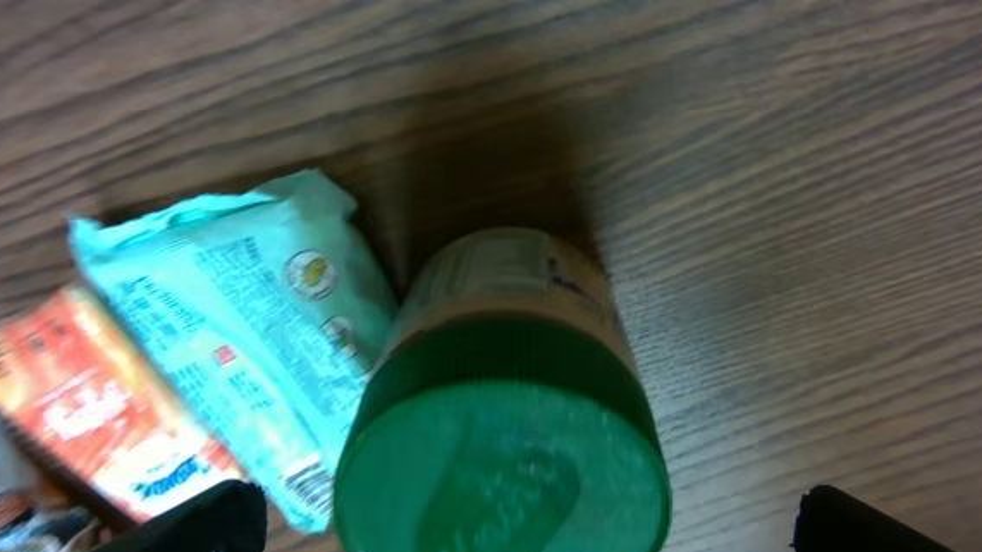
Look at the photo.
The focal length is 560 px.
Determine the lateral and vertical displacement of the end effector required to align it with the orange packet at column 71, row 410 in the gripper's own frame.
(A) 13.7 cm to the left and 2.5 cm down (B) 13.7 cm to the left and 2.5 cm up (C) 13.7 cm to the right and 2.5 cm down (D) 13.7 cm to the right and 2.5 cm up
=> A
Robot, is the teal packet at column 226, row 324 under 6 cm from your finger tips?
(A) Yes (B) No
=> B
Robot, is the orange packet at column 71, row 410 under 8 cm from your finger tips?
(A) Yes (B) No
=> B
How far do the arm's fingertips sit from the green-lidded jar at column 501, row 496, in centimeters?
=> 1.2 cm
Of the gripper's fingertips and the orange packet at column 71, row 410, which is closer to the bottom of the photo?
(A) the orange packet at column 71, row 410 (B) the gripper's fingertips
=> B
